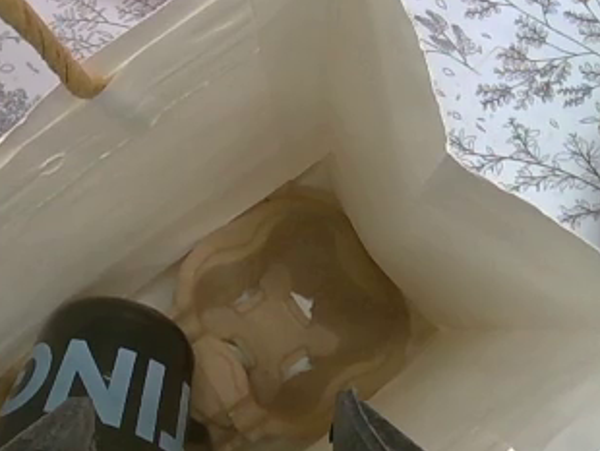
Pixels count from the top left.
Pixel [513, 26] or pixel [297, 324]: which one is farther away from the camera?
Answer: pixel [513, 26]
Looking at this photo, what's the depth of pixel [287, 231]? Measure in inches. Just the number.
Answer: 14.2
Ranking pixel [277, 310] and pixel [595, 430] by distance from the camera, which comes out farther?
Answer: pixel [277, 310]
